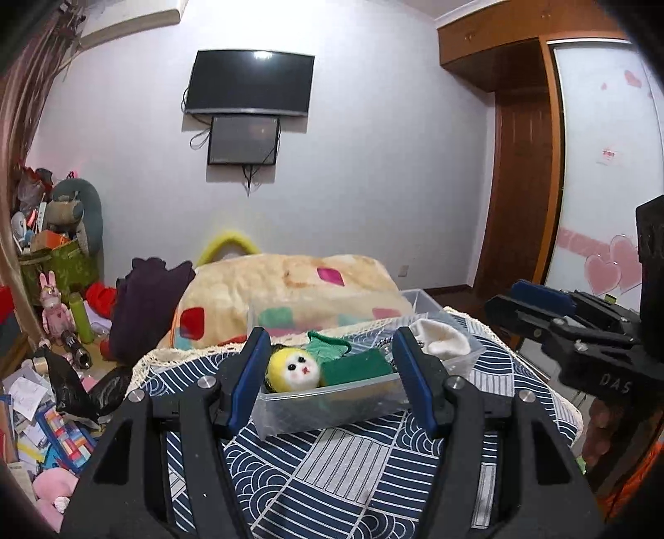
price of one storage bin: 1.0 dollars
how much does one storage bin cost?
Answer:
1.0 dollars
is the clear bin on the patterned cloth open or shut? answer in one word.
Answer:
open
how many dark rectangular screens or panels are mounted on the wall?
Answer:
there are two of them.
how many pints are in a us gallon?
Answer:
8 pints
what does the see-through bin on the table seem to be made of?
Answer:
it looks like it's made of clear plastic.
distance from camera to the beige blanket located at <291, 285>? Answer in millimeters.
Answer:
About 744mm
